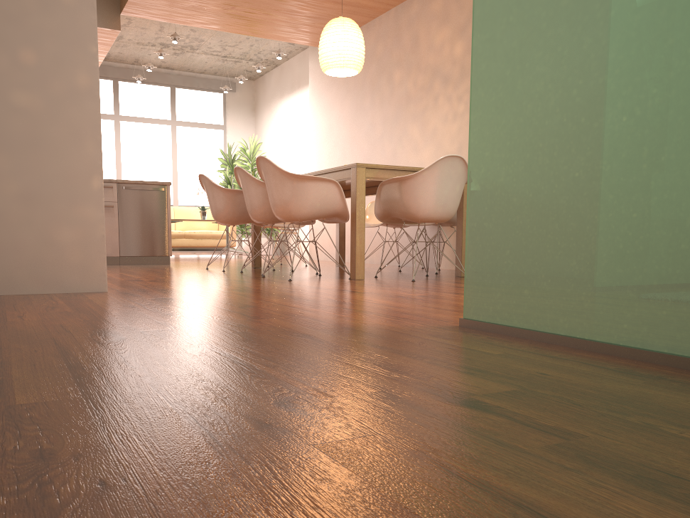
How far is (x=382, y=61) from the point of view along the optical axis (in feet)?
24.0

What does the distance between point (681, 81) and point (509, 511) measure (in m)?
1.17

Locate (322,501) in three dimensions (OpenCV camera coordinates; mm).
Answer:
(-25, 262, 658)

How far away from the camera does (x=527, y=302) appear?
1.82 meters

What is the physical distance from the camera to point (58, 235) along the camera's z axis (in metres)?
3.20

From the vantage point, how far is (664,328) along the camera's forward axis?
4.76 feet

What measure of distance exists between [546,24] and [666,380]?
1.02m

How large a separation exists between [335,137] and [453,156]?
13.6ft

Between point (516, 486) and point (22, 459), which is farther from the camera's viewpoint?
point (22, 459)

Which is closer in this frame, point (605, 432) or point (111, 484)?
point (111, 484)

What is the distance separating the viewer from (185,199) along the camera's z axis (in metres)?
12.1

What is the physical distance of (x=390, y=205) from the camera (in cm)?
462

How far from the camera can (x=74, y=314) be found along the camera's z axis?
2303 millimetres

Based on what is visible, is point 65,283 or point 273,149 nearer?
point 65,283

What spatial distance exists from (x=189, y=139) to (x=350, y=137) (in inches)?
206

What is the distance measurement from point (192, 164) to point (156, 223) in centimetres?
559

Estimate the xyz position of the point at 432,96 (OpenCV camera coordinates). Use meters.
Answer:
(0.88, -1.62, 6.52)

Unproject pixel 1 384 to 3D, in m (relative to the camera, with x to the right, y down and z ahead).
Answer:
(-0.66, 0.24, 1.19)

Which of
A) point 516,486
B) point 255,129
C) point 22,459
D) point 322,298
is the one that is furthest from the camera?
point 255,129

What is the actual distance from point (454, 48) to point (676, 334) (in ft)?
17.3

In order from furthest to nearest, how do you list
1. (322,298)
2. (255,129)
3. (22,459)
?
(255,129), (322,298), (22,459)

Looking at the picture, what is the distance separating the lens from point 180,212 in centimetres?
1087

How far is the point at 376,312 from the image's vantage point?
247 cm
